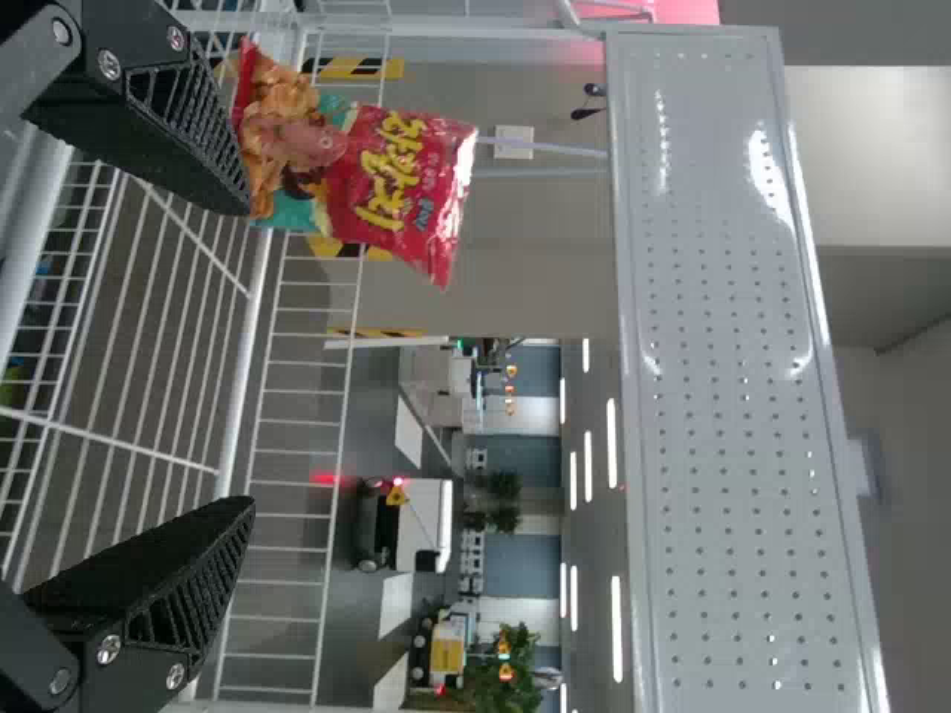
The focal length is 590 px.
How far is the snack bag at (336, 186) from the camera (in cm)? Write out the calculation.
Real size ~ 12.2 cm
Edges: (320, 234), (365, 105)
Size in the image = sqrt((365 - 320)**2 + (234 - 105)**2) = 137 px
Depth = focal length * real size / size in the image = 590 * 12.2 / 137 = 52.5 cm
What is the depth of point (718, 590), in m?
0.461
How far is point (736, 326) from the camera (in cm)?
53.3
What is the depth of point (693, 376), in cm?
51.7
